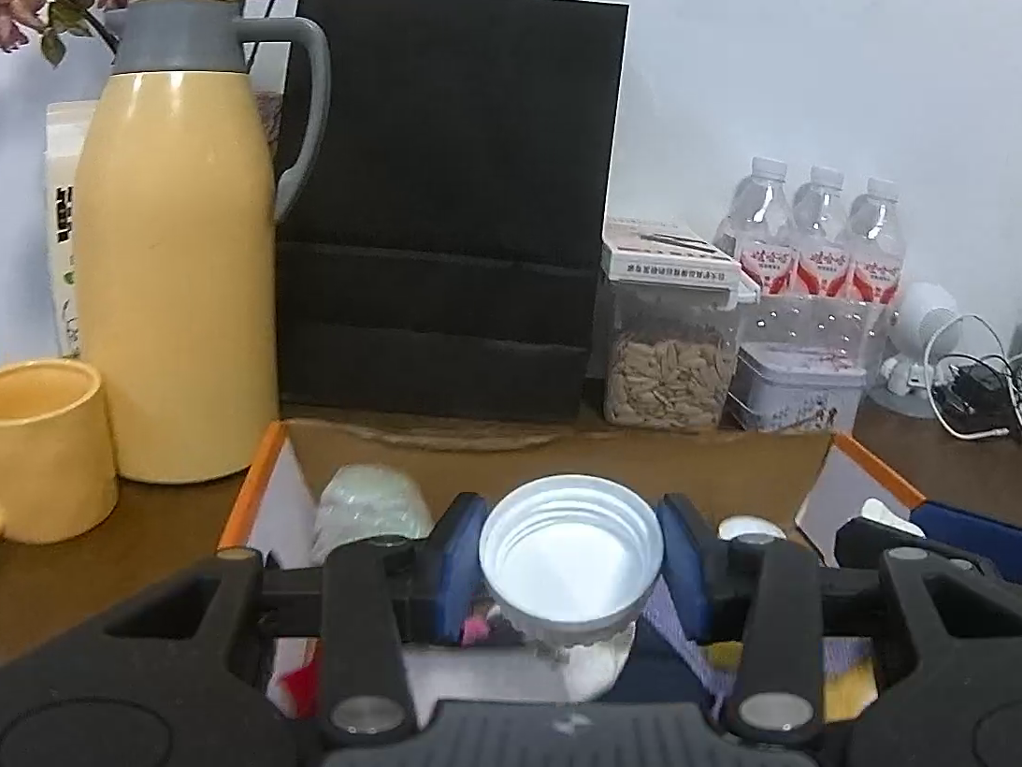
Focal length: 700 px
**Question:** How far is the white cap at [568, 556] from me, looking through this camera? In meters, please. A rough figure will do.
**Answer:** 0.13 m

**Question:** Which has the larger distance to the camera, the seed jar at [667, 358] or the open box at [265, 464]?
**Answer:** The seed jar

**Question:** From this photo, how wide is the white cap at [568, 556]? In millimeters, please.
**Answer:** 35 mm

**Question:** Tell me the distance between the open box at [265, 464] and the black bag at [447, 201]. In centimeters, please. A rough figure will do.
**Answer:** 27 cm

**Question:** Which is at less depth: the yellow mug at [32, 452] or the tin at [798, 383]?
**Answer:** The yellow mug

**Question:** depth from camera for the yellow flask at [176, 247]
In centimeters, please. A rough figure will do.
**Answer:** 35 cm

